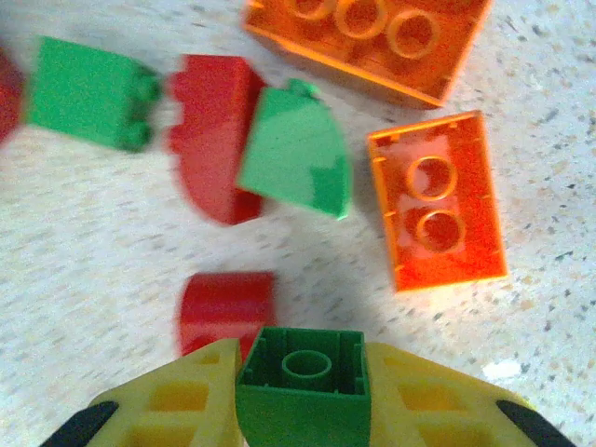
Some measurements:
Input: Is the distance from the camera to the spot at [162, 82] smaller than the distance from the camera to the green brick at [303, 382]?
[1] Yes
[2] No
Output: 2
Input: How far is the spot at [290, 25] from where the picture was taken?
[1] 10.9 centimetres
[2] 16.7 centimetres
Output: 1
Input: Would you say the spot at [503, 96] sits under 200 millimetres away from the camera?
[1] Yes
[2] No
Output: 1
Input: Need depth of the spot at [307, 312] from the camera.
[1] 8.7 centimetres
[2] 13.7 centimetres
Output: 2
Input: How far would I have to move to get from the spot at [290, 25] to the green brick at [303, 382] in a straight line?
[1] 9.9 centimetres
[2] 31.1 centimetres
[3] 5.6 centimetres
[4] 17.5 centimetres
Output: 1
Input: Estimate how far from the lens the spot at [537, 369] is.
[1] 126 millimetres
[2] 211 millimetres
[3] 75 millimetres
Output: 1
